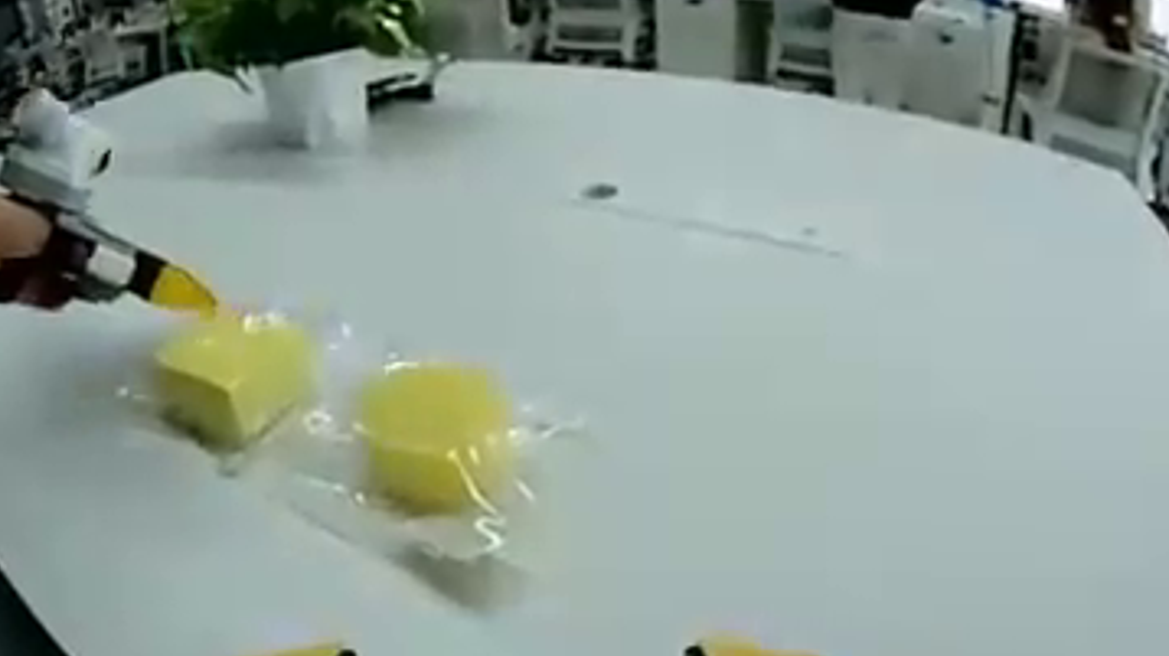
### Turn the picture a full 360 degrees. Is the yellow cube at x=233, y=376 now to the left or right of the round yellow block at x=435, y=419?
left

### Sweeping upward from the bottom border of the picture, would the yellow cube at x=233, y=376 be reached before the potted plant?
yes

